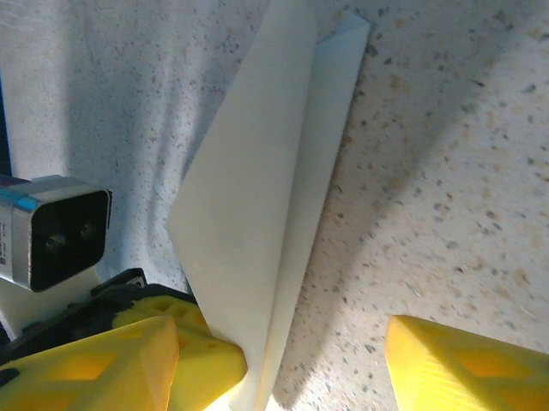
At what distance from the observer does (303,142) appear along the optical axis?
14.4cm

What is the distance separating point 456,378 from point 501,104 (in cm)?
7.8

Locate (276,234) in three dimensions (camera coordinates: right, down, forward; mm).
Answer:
(0, 10, 138)

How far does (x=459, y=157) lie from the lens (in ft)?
0.344

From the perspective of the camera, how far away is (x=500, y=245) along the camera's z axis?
0.328 feet

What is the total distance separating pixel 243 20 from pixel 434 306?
0.492 feet

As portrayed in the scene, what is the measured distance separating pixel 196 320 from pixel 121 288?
53mm

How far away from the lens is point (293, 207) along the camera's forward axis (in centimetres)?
15.1

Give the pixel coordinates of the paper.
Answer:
(258,197)

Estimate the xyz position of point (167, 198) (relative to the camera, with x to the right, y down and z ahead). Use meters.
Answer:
(-0.072, -0.007, 0.224)

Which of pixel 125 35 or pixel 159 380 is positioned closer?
pixel 159 380

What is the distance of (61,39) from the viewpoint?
0.325 metres

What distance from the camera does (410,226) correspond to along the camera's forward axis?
11.8 cm

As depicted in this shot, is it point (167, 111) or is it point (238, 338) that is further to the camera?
point (167, 111)

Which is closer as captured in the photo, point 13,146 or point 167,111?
point 167,111

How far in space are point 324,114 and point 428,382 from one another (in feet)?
0.329

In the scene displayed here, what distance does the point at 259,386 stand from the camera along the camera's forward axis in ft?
0.527

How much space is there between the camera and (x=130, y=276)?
213mm
